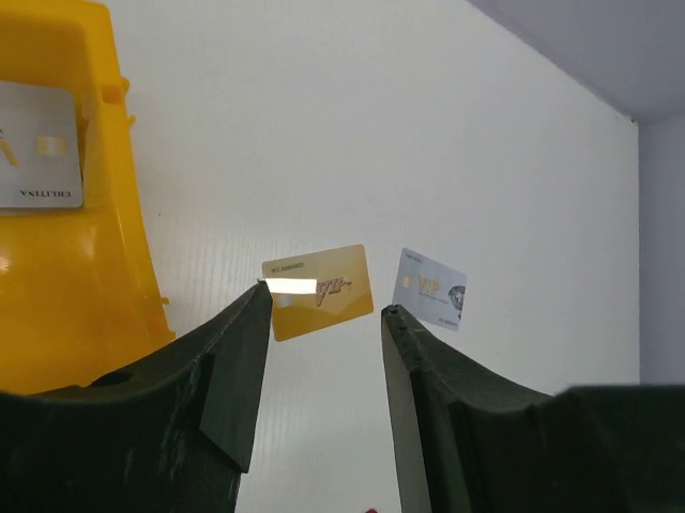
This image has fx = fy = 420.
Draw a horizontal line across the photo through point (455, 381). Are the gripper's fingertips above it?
Yes.
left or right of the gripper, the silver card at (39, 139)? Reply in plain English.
Horizontally, the silver card at (39, 139) is offset from the gripper to the left.
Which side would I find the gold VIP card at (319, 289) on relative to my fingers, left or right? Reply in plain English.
To center on the gold VIP card at (319, 289), the arm must translate left.
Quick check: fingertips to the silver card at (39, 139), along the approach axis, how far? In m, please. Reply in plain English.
The approach-axis offset between the TCP and the silver card at (39, 139) is 0.078 m.
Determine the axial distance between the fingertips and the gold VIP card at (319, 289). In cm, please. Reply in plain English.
The forward offset of the gold VIP card at (319, 289) from the gripper's fingertips along the approach axis is 9.5 cm.
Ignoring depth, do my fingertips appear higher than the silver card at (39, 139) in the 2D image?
No.
